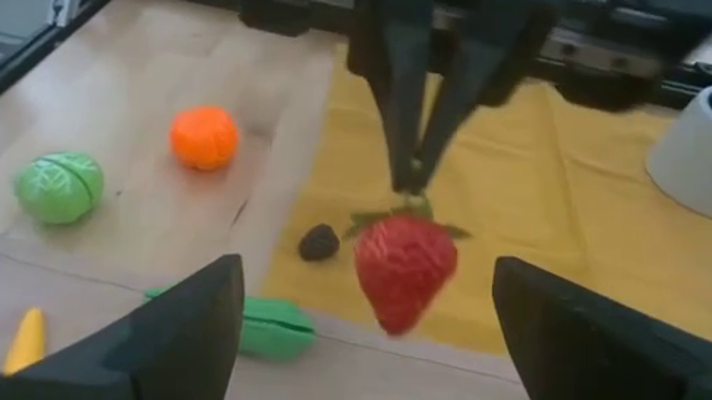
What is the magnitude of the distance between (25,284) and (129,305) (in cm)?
6.4

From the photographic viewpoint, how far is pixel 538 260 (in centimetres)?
36.4

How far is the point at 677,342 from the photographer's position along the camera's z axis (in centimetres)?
7.0

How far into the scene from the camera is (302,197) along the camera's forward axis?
0.360m

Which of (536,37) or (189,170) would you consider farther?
(189,170)

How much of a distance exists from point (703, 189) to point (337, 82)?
332 mm

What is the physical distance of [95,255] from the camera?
0.953 feet

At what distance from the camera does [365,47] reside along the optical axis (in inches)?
7.78

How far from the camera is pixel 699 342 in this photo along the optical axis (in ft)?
0.231

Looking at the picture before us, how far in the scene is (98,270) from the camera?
0.929 feet

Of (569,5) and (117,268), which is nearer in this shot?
(569,5)

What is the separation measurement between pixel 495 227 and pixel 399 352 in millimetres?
140

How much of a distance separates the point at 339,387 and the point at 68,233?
0.200m

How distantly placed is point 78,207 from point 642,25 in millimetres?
307

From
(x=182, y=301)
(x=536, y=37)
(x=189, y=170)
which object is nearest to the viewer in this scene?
(x=182, y=301)

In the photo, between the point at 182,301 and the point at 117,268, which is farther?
the point at 117,268

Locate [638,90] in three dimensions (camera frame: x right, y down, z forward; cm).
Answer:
(12.1, -4.7, 21.7)

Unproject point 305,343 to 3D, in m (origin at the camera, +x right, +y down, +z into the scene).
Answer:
(-0.028, 0.078, 0.256)

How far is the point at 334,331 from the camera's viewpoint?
0.946ft

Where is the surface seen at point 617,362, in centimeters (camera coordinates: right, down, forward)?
(3.7, 2.3, 7.1)

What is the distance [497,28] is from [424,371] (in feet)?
0.638

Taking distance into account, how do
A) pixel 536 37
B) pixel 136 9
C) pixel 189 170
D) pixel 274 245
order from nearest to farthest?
pixel 536 37 < pixel 274 245 < pixel 189 170 < pixel 136 9

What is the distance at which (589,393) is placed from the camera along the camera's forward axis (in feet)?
0.254
